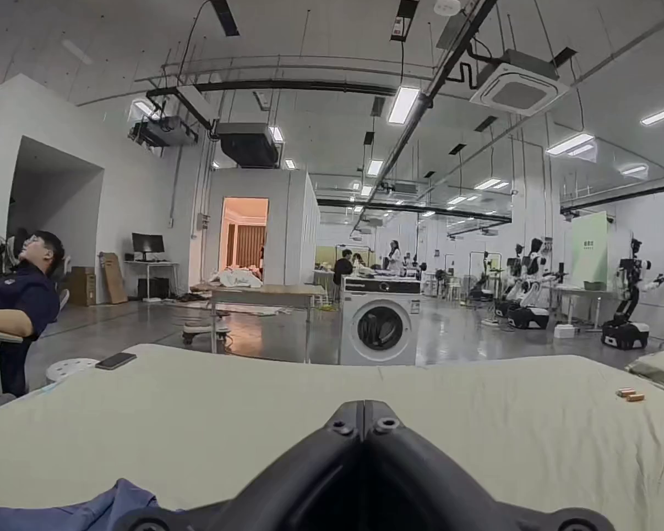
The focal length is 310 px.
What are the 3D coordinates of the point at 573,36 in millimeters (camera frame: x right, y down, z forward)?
(4196, -4208, 3398)

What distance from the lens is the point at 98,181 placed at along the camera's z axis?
4.440 m

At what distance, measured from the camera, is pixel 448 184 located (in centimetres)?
883.8

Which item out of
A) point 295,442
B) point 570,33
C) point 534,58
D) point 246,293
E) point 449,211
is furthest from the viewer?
point 449,211

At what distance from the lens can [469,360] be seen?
302.7cm

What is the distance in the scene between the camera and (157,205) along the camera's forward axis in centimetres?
618.7

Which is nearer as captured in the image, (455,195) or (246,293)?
(246,293)

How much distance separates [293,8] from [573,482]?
6439 millimetres

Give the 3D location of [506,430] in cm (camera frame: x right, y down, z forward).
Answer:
(41.4, 40.3, 60.7)

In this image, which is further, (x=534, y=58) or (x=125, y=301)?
(x=125, y=301)

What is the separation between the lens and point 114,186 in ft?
15.705

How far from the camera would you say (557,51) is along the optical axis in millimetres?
3997

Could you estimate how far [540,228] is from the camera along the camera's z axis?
643.1cm

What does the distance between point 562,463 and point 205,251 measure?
7686 millimetres

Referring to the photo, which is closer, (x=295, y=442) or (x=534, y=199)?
(x=295, y=442)

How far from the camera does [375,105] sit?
7694 millimetres

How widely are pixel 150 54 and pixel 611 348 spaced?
10158 mm

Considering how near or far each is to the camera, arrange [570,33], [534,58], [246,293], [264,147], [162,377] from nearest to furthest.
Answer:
[162,377] → [246,293] → [534,58] → [570,33] → [264,147]

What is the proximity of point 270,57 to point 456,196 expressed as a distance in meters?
6.505

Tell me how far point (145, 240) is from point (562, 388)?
6456mm

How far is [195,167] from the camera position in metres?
6.487

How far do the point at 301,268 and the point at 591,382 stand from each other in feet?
22.360

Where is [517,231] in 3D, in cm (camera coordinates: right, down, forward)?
(457.9, -86.5, 678.3)
